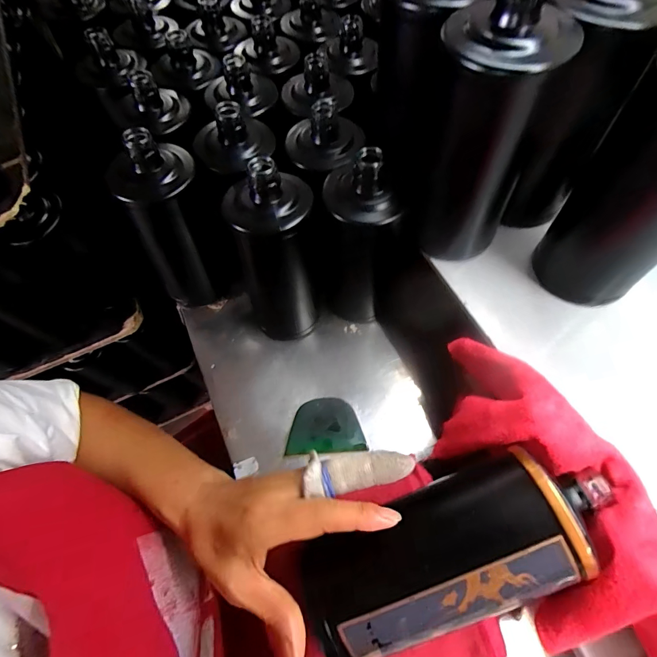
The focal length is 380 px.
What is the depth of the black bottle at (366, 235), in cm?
38.1
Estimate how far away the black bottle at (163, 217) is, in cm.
40.1
